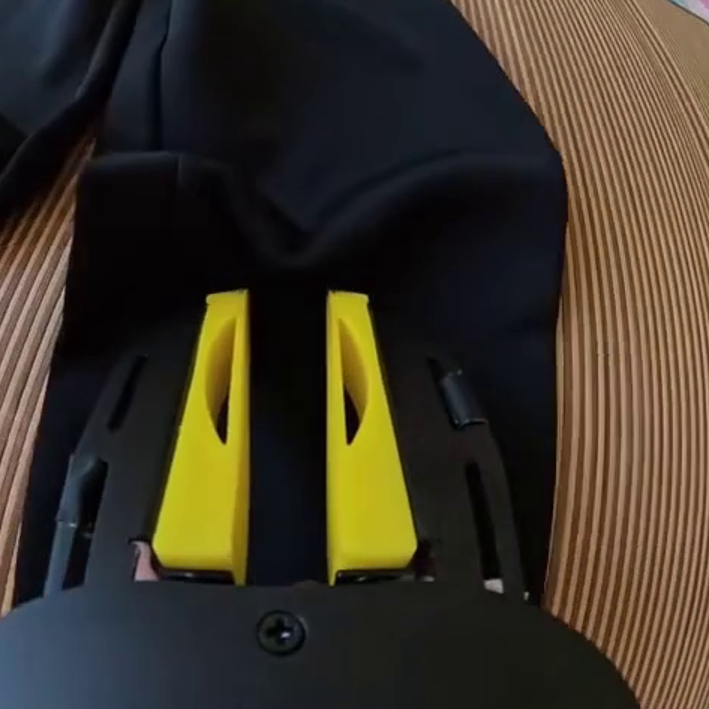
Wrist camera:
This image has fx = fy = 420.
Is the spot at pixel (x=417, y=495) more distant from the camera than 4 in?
Nope

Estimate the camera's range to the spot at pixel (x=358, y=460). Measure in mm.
About 77 mm

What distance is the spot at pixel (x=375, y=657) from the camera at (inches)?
About 2 in

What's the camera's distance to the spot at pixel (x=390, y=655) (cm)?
About 5 cm

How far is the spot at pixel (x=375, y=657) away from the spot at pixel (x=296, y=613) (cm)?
About 1 cm

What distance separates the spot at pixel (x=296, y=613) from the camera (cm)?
About 5 cm

